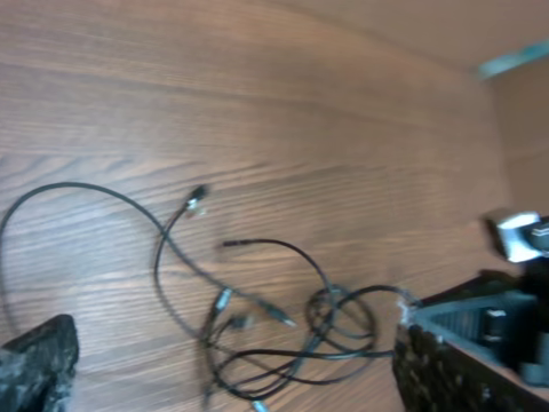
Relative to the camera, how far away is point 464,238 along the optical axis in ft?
2.64

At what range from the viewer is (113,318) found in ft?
1.16

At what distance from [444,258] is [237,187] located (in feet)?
1.57

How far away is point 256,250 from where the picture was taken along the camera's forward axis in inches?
18.64

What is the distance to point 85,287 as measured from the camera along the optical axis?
341 millimetres

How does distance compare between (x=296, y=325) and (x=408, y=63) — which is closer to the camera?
(x=296, y=325)

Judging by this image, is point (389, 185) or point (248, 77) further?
point (389, 185)

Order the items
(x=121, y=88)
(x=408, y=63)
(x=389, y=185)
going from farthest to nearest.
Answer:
(x=408, y=63) > (x=389, y=185) > (x=121, y=88)

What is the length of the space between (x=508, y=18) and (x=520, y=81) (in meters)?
0.26

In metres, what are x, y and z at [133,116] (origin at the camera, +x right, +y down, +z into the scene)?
(-0.157, -0.099, 0.399)

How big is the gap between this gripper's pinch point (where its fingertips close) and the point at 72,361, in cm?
4.2

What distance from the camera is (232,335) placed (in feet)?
1.42

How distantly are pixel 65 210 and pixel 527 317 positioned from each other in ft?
1.36

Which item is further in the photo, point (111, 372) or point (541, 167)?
point (541, 167)

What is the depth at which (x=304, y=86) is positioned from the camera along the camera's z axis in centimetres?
57.7

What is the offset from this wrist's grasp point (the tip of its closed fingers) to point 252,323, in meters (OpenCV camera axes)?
(-0.018, 0.109, 0.358)

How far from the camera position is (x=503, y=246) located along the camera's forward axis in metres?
0.33

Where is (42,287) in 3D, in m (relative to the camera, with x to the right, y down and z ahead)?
(-0.211, 0.075, 0.319)

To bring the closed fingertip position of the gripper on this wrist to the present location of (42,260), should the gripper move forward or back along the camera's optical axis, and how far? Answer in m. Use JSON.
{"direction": "forward", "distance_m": 0.228}

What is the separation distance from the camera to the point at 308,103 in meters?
0.58

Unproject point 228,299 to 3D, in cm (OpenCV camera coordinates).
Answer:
(-5.6, 11.0, 43.7)

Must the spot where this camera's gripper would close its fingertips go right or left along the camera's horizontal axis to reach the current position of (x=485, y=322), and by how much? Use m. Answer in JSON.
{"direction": "right", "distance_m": 0.186}

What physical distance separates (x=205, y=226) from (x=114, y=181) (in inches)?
4.48

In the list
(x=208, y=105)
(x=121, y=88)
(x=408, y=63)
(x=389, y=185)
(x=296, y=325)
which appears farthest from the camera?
(x=408, y=63)

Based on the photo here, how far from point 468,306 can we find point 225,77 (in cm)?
37.7

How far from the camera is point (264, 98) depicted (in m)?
0.52

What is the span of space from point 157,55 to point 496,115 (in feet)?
3.00
